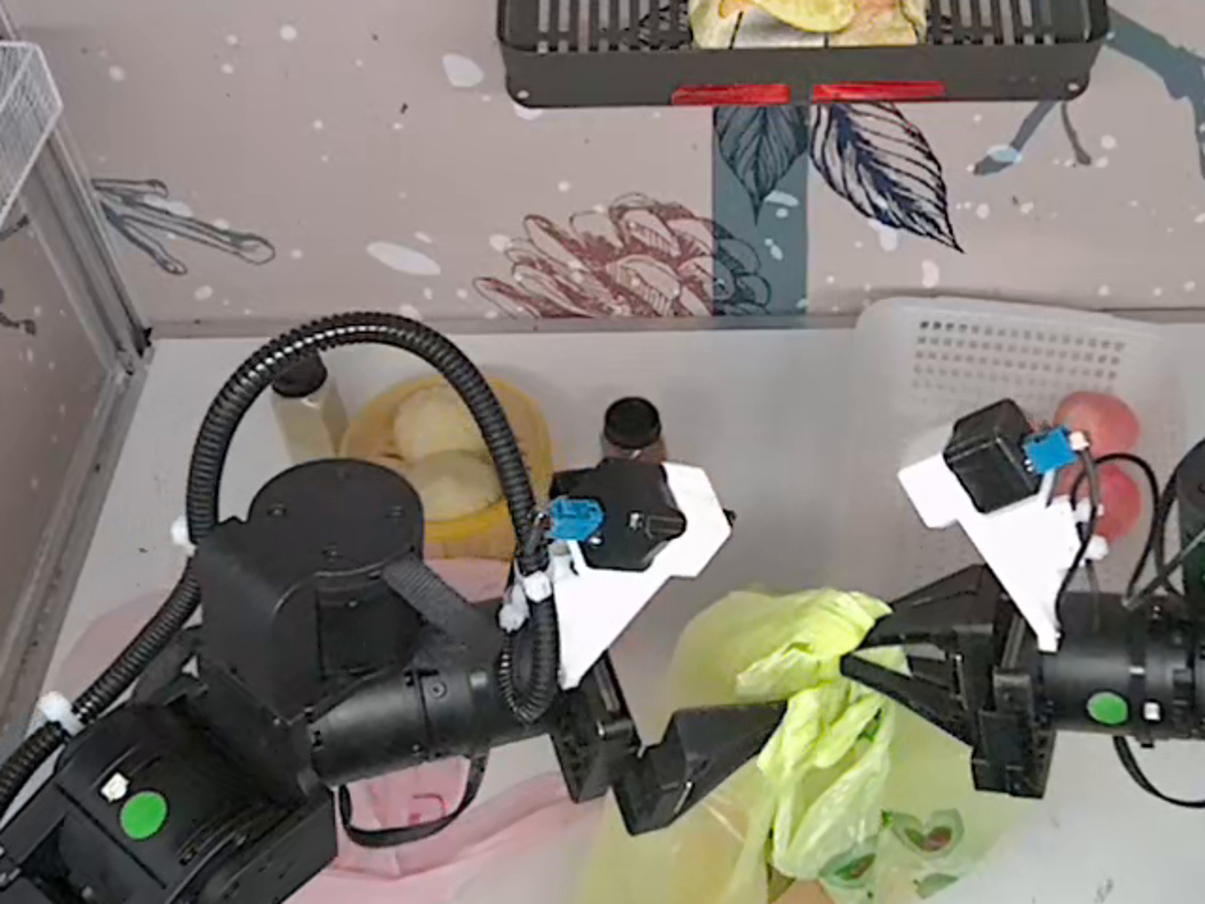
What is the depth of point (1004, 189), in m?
1.200
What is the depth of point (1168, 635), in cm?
52.3
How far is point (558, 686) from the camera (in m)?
0.517
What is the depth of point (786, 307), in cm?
127.4
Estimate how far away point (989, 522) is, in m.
0.522
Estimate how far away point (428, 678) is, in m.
0.501
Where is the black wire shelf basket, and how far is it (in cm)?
(595, 2), 95.8 cm
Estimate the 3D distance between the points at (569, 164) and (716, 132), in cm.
12.9
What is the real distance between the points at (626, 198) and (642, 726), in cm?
73.3
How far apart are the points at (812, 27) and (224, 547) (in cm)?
58.2
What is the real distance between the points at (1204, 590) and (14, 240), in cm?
100.0
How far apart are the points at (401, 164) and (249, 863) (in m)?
0.820
